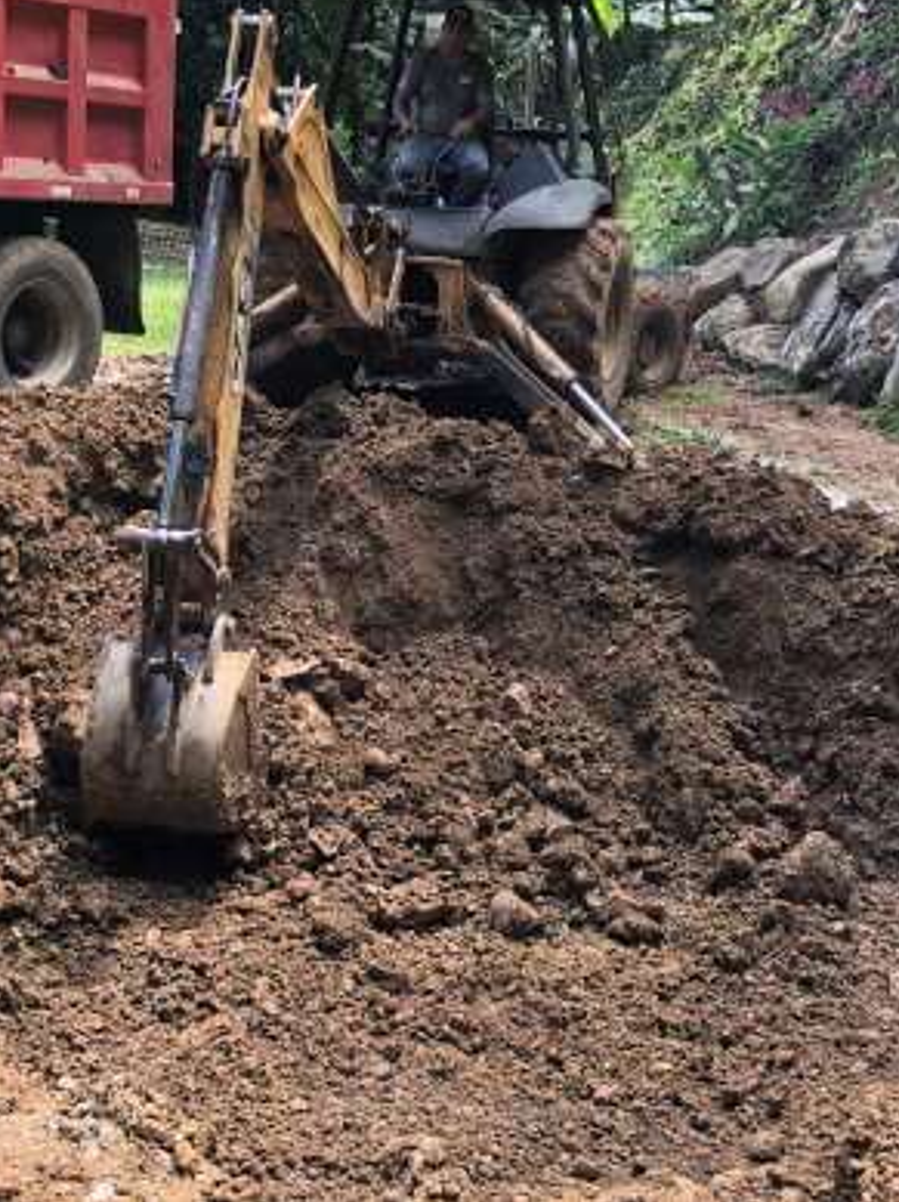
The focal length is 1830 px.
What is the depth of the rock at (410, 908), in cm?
451.2
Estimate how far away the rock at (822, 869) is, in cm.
474.8
